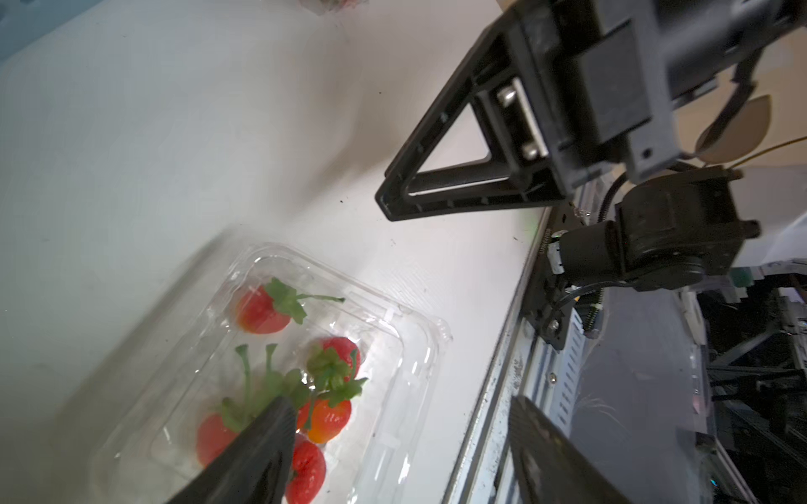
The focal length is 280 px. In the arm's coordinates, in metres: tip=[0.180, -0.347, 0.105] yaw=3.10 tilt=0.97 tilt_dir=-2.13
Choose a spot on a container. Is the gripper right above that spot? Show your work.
Container: pixel (144, 464)
Going straight down, the gripper lands at: (320, 387)
Error right in the image ≈ -0.070 m
Error up in the image ≈ -0.025 m
Image right, in the arm's axes = (cos(yaw), sin(yaw)) = (cos(3.10), sin(3.10)) = (-0.999, 0.042)
Image up, in the arm's axes = (-sin(yaw), cos(yaw)) = (-0.042, -0.999)
Move = error right × image right + error up × image up = -0.070 × (-0.999, 0.042) + (-0.025) × (-0.042, -0.999) = (0.071, 0.022) m
New position = tip + move = (0.180, -0.347) + (0.071, 0.022) = (0.251, -0.325) m
Distance to move = √(0.071² + 0.022²) = 0.074 m
Lined up (within 0.02 m)? 0.074 ≥ 0.02, so no
